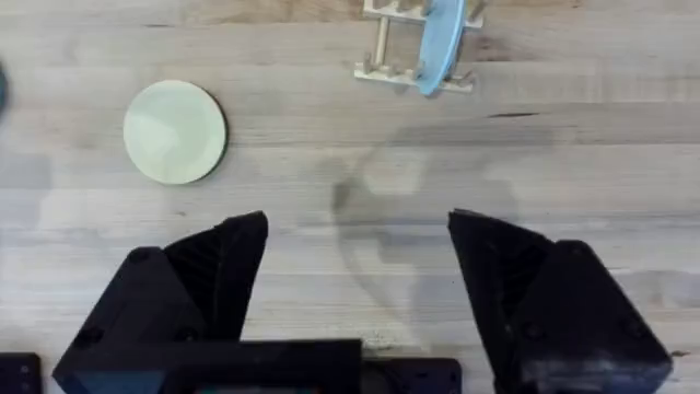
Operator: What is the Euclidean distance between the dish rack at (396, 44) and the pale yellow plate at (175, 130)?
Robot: Close to 26.5 cm.
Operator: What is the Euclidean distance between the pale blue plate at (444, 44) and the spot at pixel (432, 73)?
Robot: Close to 2.9 cm.
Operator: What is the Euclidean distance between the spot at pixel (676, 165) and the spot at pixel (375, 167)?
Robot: Close to 33.0 cm.
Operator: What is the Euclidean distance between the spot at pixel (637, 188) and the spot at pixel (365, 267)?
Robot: Close to 31.3 cm.
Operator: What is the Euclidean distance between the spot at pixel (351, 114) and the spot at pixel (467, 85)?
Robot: Close to 12.8 cm.
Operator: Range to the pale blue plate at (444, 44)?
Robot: Roughly 34.1 cm from the viewpoint.
